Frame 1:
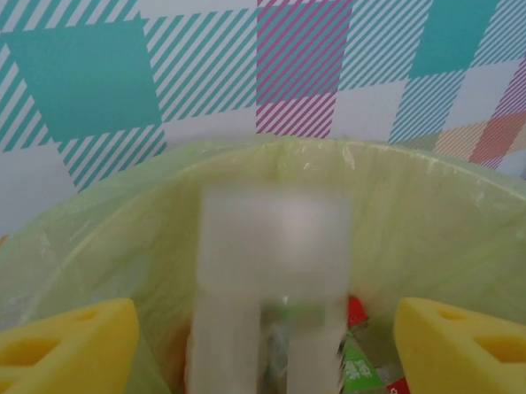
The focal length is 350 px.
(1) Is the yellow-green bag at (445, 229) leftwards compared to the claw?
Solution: no
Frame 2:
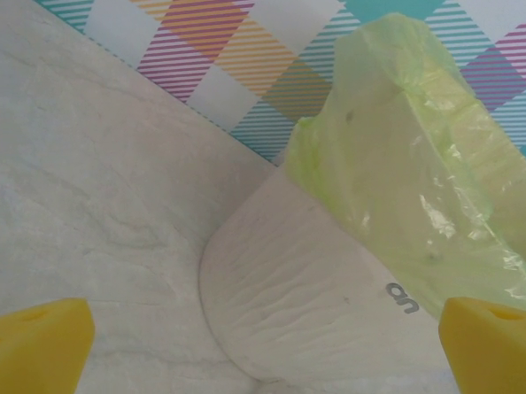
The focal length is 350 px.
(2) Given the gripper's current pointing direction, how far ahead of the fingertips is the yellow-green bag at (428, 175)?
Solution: 9.8 cm
